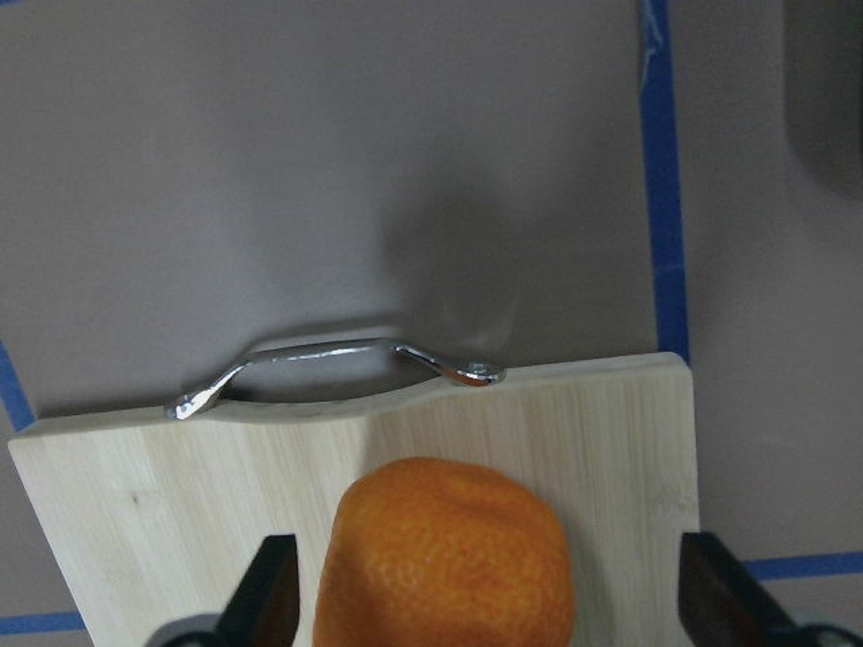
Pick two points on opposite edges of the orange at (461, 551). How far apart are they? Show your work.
Real size: about 6.5 cm
Opposite edges: (328, 551), (568, 551)
Apparent size = 568 - 328 = 240 px
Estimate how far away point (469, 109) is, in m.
0.164
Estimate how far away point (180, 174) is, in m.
0.179
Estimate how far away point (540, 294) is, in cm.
18.1
